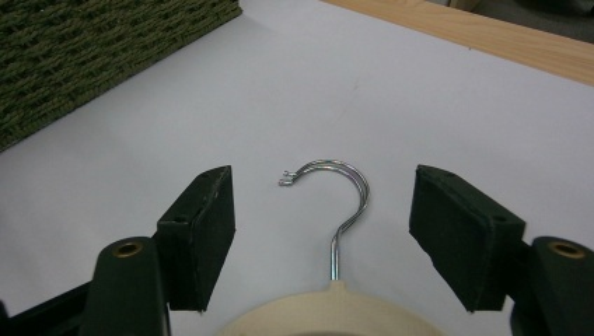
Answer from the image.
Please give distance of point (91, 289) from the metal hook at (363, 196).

14.7 centimetres.

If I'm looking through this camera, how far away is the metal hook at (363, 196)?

18.1 centimetres.

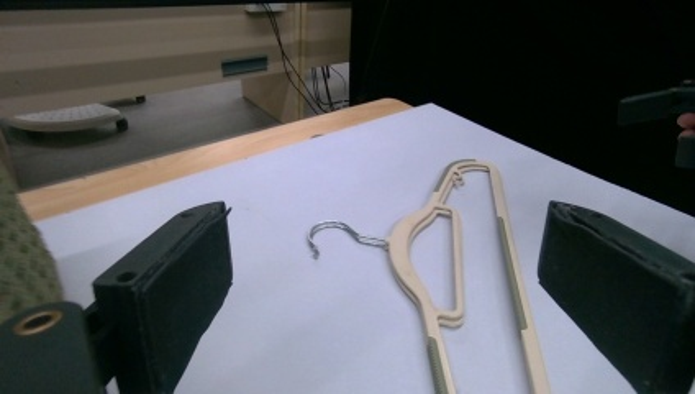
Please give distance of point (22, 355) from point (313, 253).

29.8 centimetres.

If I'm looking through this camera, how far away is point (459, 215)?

41.5 centimetres.

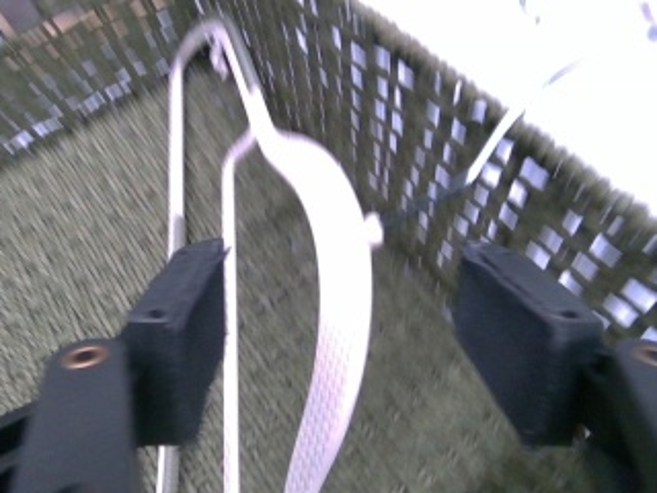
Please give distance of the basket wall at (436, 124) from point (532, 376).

9.7 centimetres.

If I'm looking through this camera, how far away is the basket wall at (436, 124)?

15.0 centimetres.

